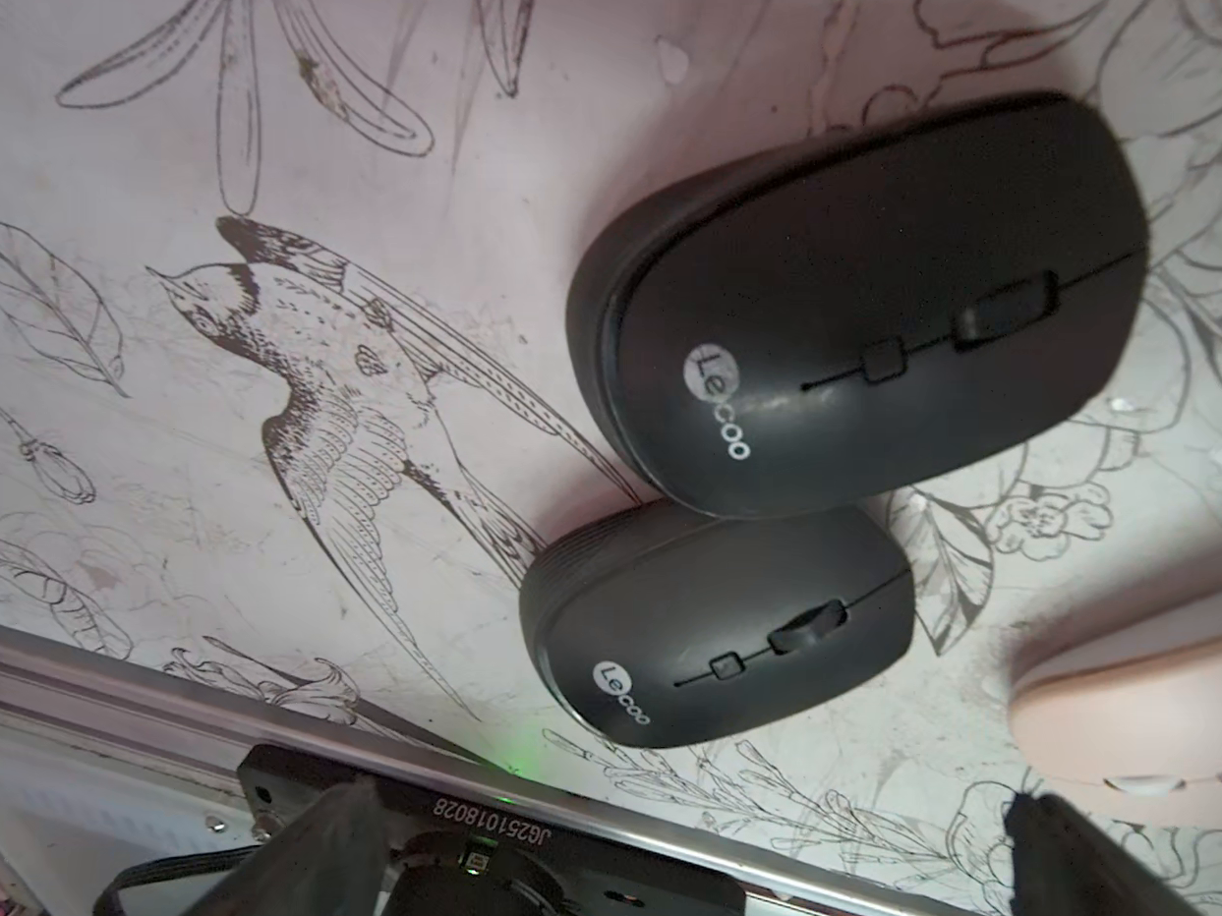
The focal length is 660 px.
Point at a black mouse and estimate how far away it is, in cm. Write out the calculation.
Position in the image: (698, 624)
Opposite edges: (537, 666), (903, 554)
Apparent size = √((903 − 537)² + (666 − 554)²) = 383 px
True size ≈ 8.8 cm
Distance = focal length × true size ÷ apparent size = 660 × 8.8 ÷ 383 = 15.2 cm
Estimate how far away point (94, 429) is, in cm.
18.6
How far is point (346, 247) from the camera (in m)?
0.142
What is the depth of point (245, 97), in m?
0.129
